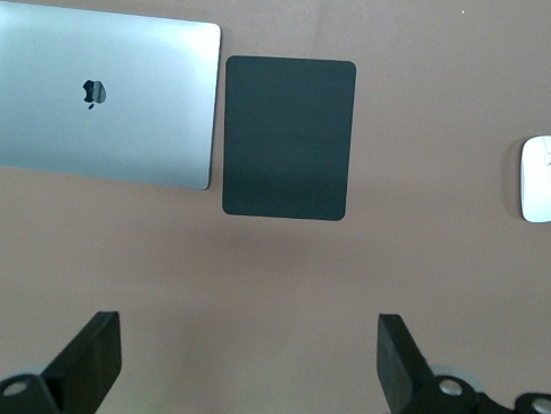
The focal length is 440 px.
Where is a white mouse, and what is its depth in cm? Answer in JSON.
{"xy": [545, 153], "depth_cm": 53.9}
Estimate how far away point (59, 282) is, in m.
0.612
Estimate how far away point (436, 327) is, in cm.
60.3
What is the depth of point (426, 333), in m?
0.605
